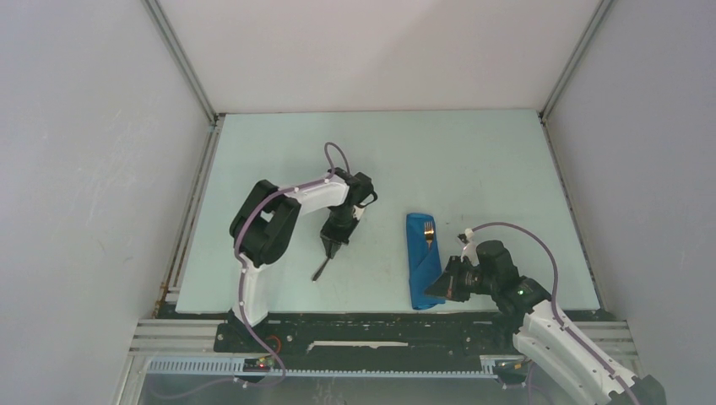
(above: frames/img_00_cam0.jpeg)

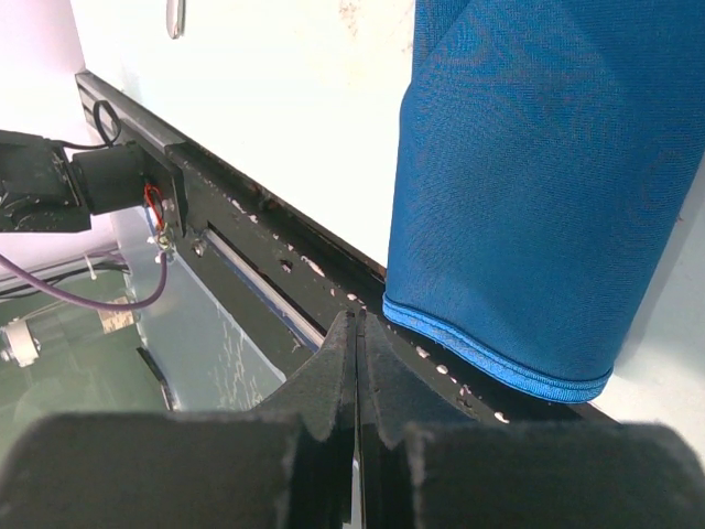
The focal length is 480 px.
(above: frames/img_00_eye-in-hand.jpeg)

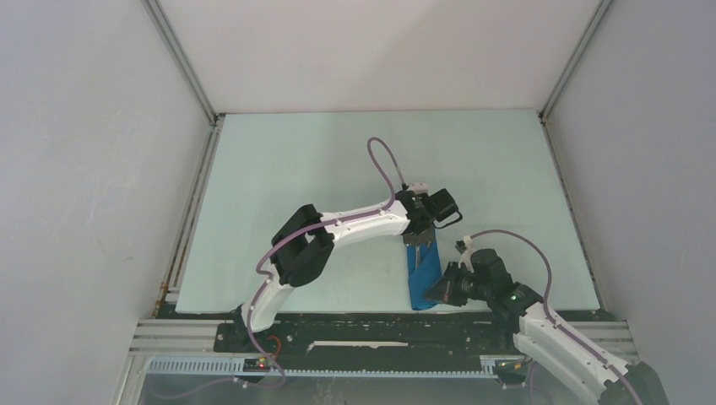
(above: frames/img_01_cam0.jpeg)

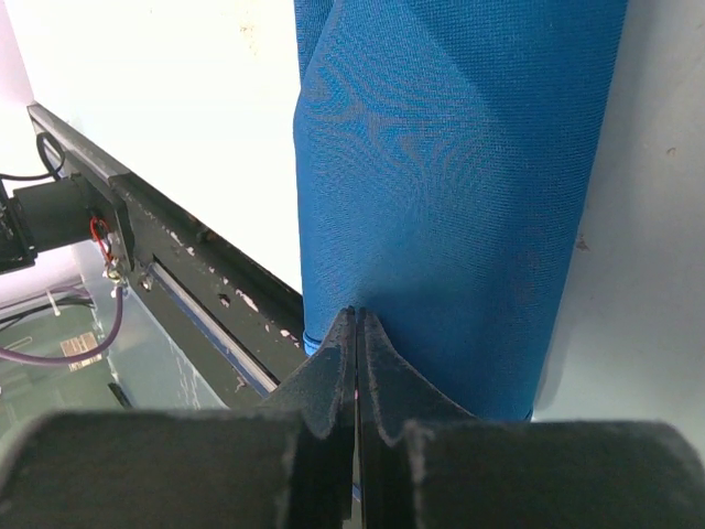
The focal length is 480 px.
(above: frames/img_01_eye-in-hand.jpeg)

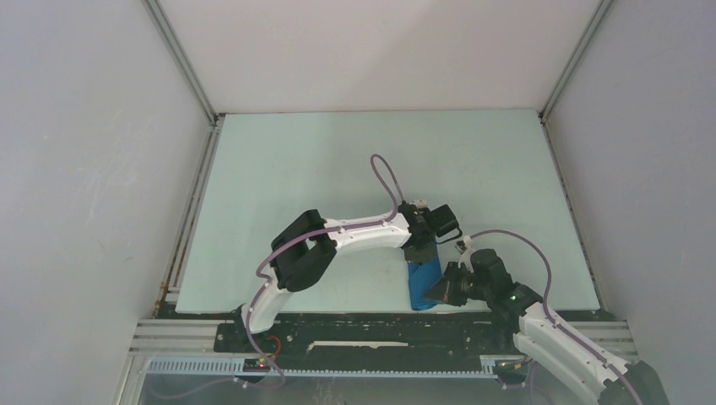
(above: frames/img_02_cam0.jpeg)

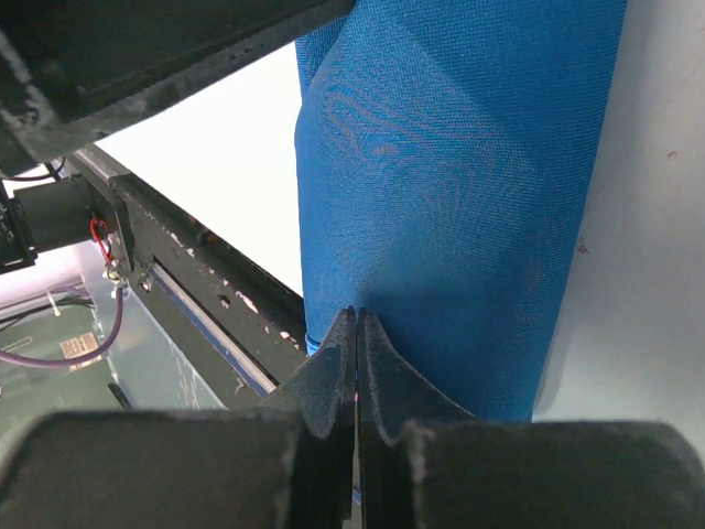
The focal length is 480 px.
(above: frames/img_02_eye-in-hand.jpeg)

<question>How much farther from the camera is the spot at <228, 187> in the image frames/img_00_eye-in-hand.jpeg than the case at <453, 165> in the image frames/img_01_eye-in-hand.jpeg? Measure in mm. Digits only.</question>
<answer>266</answer>
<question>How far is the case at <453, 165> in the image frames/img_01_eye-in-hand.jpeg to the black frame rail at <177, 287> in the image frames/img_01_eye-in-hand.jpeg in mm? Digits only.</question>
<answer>310</answer>
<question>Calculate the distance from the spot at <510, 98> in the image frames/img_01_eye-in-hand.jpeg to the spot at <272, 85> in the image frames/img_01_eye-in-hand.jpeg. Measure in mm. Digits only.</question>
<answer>115</answer>
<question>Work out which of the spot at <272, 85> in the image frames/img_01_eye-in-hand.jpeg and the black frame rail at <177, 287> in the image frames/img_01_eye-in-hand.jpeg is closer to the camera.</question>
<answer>spot at <272, 85> in the image frames/img_01_eye-in-hand.jpeg</answer>
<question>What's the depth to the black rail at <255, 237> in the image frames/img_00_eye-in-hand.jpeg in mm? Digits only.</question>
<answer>340</answer>
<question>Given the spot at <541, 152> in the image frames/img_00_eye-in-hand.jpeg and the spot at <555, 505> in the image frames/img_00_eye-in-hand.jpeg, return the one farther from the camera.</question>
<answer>spot at <541, 152> in the image frames/img_00_eye-in-hand.jpeg</answer>
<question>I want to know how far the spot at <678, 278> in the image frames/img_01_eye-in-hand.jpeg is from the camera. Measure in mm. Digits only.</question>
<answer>92</answer>
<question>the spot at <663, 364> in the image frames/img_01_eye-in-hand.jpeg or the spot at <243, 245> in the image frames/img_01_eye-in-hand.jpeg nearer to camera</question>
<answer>spot at <663, 364> in the image frames/img_01_eye-in-hand.jpeg</answer>
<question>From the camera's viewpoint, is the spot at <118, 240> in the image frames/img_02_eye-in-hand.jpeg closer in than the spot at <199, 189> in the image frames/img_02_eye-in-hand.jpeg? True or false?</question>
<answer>False.</answer>
